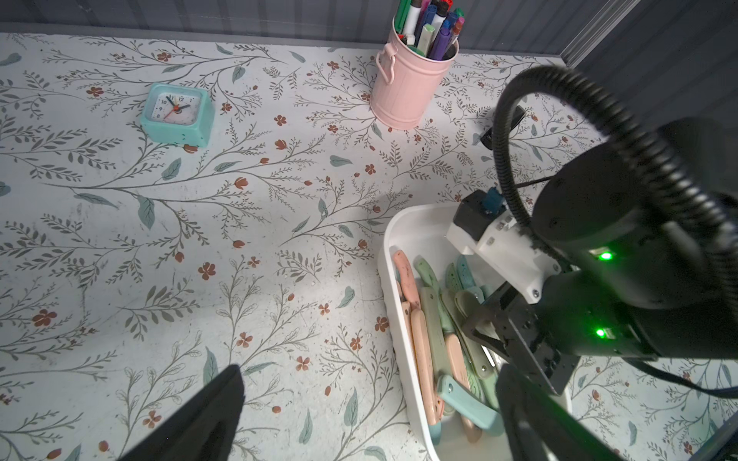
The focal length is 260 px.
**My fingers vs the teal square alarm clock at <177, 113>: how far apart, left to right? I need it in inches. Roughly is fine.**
left 9

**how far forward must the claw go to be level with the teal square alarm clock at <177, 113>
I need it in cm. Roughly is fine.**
26

